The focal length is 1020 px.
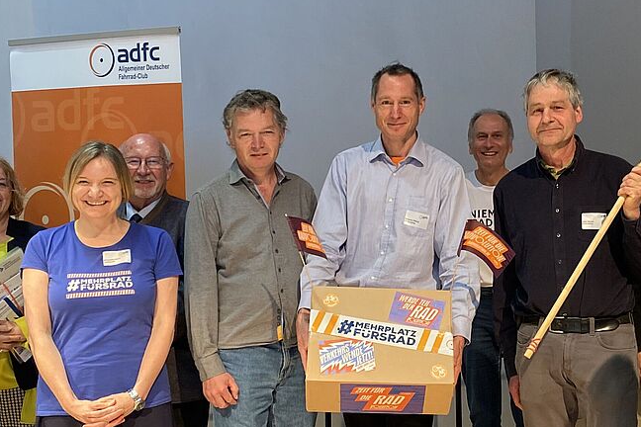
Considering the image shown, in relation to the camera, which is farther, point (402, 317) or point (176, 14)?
point (176, 14)

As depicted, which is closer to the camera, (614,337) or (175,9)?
(614,337)

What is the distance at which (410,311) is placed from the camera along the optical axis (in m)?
2.89

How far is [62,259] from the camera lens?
3058 mm

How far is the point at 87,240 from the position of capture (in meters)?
3.10

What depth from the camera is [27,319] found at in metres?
3.16

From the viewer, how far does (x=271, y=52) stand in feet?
18.1

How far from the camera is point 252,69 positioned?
215 inches

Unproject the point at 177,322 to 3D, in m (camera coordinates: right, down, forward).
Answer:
(-0.48, 0.37, 3.56)

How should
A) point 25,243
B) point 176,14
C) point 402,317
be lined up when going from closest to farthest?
point 402,317 < point 25,243 < point 176,14

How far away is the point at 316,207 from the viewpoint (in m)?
3.53

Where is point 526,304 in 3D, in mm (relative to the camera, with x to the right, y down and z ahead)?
(626, 278, 3037)

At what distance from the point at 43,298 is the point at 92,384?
0.93 ft

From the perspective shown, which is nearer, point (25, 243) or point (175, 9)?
point (25, 243)

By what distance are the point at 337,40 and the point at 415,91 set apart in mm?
2582

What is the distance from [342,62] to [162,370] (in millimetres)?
2941

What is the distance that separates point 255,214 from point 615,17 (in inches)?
216

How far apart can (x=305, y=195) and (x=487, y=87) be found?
9.41ft

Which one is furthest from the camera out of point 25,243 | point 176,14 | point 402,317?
point 176,14

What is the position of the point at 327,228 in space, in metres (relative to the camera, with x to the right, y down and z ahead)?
(0.03, 0.05, 3.23)

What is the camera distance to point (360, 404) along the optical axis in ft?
9.53

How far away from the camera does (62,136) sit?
4273 mm

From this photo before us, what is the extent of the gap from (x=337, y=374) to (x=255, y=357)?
53 centimetres
